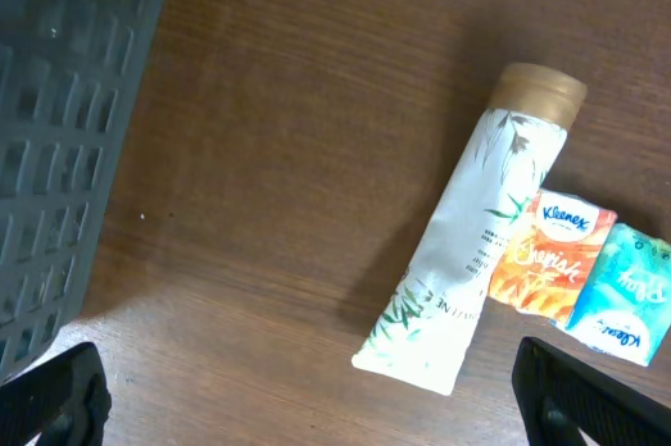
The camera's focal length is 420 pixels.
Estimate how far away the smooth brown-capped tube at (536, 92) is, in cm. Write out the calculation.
Physical size ≈ 4.9 cm
Opposite edges: (497, 81), (580, 105)
Size in the image = √((580 - 497)² + (105 - 81)²) = 86 px
Depth = focal length · physical size / size in the image = 420 · 4.9 / 86 = 23.9 cm
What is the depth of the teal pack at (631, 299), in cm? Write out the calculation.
Physical size ≈ 7.5 cm
Opposite edges: (606, 352), (660, 240)
Size in the image = √((660 - 606)² + (352 - 240)²) = 124 px
Depth = focal length · physical size / size in the image = 420 · 7.5 / 124 = 25.4 cm
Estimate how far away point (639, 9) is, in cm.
26.4
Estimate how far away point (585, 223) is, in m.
0.251
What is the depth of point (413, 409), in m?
0.297
